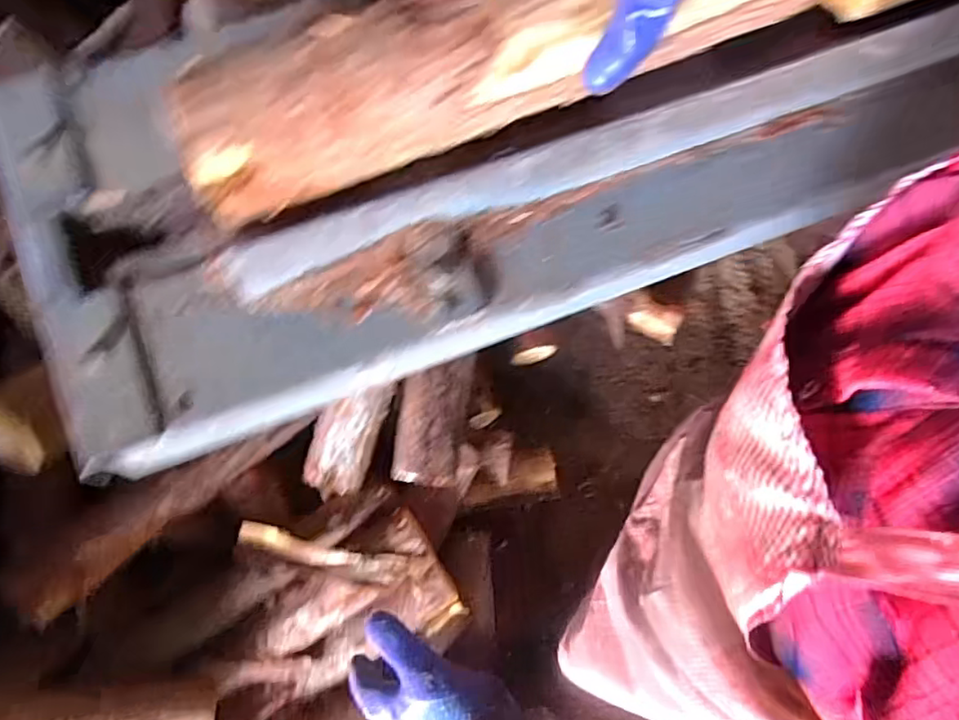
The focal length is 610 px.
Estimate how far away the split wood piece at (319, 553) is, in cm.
94.3
